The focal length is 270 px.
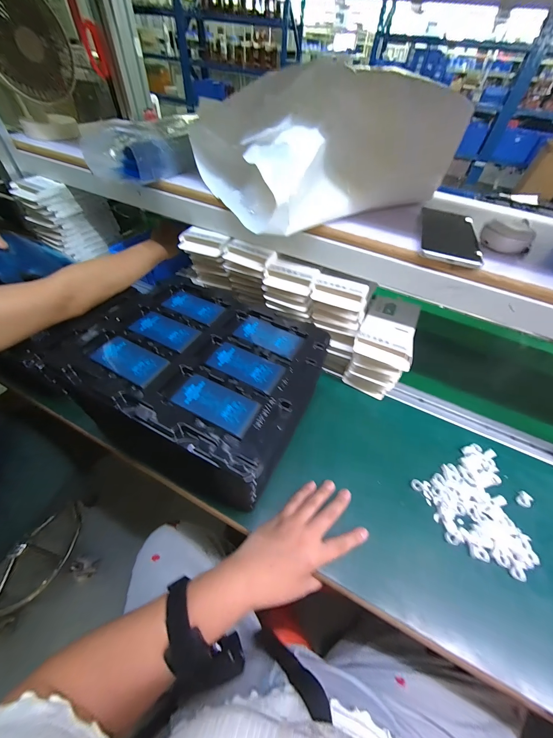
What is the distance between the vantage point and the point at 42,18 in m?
0.51

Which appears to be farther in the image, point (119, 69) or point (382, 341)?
point (119, 69)

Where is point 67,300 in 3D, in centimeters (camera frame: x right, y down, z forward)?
(-31.7, -10.4, 40.7)

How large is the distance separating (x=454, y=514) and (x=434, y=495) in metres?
0.03

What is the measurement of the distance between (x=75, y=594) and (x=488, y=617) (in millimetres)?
1049

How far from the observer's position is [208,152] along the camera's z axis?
41.5 cm

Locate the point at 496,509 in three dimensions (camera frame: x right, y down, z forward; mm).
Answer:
(303, 193, 369)

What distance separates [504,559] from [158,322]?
1.751ft

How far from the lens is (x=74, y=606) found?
0.80m

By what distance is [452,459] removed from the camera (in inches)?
16.44

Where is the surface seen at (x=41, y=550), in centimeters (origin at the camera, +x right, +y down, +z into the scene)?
(-69.3, 53.3, 79.1)

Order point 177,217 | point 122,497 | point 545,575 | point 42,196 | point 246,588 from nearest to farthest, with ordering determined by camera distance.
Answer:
point 246,588 → point 545,575 → point 177,217 → point 42,196 → point 122,497

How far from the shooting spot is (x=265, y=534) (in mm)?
318

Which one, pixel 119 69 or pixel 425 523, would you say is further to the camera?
pixel 119 69

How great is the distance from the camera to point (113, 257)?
0.47 meters

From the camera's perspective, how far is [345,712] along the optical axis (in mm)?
284

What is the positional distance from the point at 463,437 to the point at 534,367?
0.43 m

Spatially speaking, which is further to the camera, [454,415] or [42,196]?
[42,196]

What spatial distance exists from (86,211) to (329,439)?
2.491 ft

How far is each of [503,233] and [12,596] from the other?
135.2 cm

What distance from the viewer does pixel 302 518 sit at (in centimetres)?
32.6

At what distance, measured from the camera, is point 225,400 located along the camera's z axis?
28.7cm

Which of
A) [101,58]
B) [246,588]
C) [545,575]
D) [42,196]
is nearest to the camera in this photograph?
[246,588]
